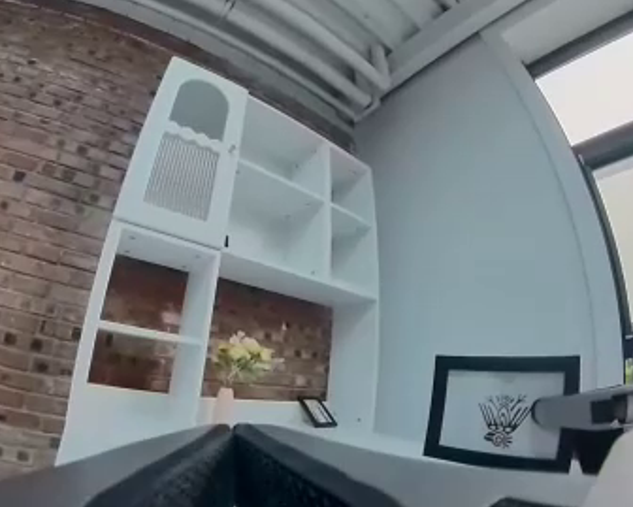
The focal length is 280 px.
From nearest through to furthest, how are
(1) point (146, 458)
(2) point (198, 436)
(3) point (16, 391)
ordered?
1. (1) point (146, 458)
2. (2) point (198, 436)
3. (3) point (16, 391)

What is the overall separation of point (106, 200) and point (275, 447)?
1032 millimetres

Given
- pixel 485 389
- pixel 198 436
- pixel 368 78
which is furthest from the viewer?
pixel 368 78

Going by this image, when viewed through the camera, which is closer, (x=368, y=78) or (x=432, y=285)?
(x=432, y=285)

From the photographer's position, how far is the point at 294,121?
110.4 centimetres

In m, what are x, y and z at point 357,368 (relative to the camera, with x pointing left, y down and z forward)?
(-0.175, 0.451, 1.107)

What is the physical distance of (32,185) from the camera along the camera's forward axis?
62.0cm

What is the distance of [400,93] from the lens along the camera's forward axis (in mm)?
1870

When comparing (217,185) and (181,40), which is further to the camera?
(181,40)

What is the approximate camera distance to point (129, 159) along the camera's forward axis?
0.89m

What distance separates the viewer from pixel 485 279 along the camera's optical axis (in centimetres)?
121.4

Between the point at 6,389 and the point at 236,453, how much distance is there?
93.8cm

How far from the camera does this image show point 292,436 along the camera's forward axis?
3.59 inches

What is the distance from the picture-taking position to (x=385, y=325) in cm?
146.8

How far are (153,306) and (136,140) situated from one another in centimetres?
66.5

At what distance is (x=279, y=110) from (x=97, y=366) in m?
1.60

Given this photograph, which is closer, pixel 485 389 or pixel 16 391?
pixel 485 389

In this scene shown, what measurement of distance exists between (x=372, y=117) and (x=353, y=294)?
4.819 feet

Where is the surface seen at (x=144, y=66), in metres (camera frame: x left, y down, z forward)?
(0.733, -0.900, 1.035)

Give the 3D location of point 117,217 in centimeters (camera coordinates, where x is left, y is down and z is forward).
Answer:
(45.1, -9.3, 54.9)

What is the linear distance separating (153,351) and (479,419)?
88.6 cm

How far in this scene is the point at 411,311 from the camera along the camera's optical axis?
1.40 meters

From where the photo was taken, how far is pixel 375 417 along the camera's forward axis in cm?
130.6
